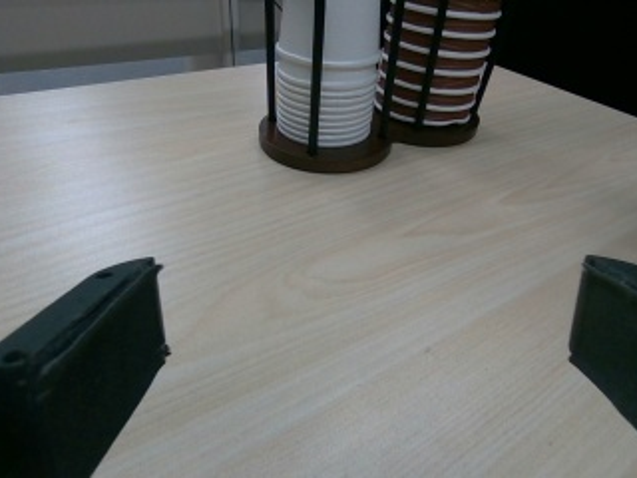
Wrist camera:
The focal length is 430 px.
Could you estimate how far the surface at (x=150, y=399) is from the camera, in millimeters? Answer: 172 mm
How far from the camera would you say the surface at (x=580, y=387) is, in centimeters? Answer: 18.4 cm
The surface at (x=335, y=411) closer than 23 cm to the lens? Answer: Yes
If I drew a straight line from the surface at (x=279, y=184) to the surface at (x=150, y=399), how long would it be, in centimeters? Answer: 16.9 cm
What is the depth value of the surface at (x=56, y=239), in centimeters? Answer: 24.4 cm
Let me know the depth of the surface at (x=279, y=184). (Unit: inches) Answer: 11.9 in
